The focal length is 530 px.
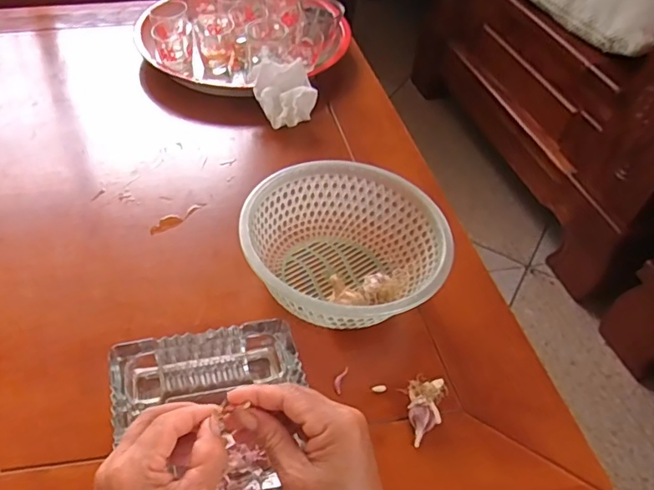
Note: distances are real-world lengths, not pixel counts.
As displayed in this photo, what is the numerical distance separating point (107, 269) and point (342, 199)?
24.6cm

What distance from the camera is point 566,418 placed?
0.463 m

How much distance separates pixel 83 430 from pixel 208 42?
59.4 centimetres

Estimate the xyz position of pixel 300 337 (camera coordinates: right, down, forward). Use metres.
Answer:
(-0.026, 0.082, 0.467)

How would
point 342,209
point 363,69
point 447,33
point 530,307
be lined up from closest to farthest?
point 342,209
point 363,69
point 530,307
point 447,33

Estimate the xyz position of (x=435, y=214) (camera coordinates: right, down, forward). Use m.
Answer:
(0.093, -0.027, 0.505)

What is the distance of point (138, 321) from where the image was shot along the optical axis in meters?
0.459

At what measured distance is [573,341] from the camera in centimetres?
123.5

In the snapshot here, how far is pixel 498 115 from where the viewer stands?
1463mm

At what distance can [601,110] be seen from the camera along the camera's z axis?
118.5 cm

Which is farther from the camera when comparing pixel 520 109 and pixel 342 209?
pixel 520 109

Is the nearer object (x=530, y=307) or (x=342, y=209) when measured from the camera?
(x=342, y=209)

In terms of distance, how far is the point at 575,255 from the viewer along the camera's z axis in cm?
128.8

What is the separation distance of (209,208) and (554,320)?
95.2 centimetres

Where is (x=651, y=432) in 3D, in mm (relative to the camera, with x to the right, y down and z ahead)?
(599, 359, 1121)

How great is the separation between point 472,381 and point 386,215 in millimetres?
174

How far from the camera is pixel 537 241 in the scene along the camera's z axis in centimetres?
142.1

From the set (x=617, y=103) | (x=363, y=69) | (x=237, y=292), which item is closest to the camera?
(x=237, y=292)

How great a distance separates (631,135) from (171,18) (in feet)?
2.887

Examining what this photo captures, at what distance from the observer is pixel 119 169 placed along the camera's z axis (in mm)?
589

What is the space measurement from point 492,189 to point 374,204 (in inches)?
44.47

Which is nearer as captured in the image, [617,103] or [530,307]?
[617,103]

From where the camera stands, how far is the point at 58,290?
46.7cm
